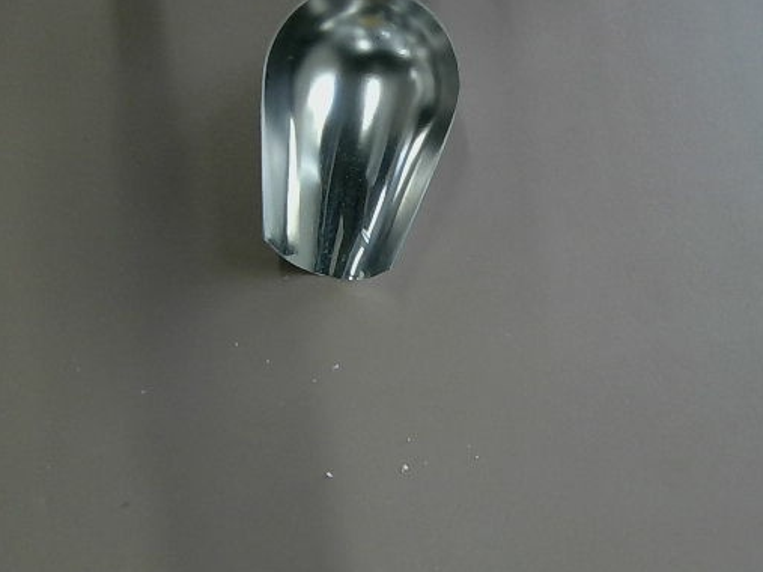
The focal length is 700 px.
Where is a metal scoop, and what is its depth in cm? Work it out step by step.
Pixel: (361, 65)
Edge pixels: (265, 73), (456, 73)
Apparent size = 456 - 265 = 191 px
True size ≈ 9.4 cm
Depth = focal length * true size / apparent size = 700 * 9.4 / 191 = 34.5 cm
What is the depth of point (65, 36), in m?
0.383
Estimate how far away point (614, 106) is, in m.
0.383
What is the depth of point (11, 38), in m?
0.383
